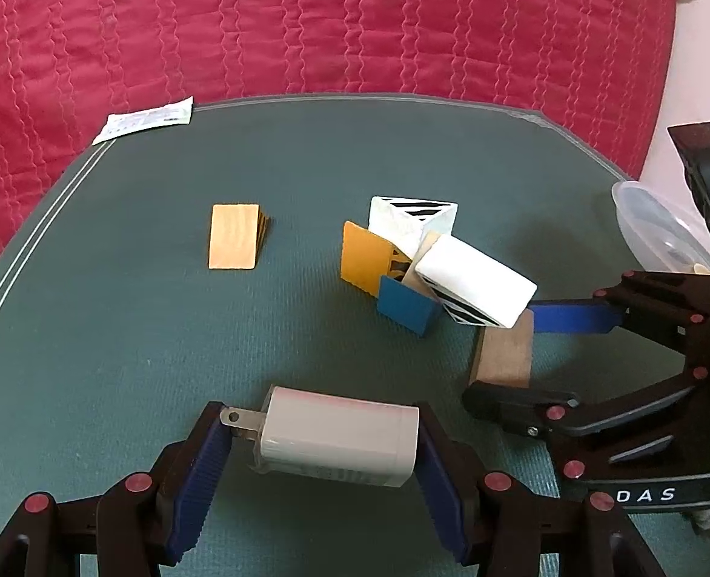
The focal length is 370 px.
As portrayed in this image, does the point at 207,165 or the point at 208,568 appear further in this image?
the point at 207,165

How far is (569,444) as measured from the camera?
10.5 centimetres

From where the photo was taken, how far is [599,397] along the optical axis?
167 millimetres

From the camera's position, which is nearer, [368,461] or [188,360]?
[368,461]

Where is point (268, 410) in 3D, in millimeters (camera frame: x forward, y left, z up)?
(95, 23, -33)

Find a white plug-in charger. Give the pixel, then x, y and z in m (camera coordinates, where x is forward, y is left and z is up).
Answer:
[340,444], at (0.090, 0.003, -0.040)

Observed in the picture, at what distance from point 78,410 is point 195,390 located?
64 mm

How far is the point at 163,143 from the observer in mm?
380

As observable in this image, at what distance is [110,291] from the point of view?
0.198 meters

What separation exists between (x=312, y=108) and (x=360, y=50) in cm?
18.2

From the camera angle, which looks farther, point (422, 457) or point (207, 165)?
point (207, 165)

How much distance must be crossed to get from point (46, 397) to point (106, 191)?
0.235m

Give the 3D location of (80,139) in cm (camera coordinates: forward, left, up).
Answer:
(48.8, 47.3, 27.4)

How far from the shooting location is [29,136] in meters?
0.445

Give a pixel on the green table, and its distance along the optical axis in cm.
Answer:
(77, 370), 15.4 cm

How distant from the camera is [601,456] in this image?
93 millimetres

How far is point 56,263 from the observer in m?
0.217

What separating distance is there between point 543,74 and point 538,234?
0.575m

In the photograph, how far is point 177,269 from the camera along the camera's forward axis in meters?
0.217
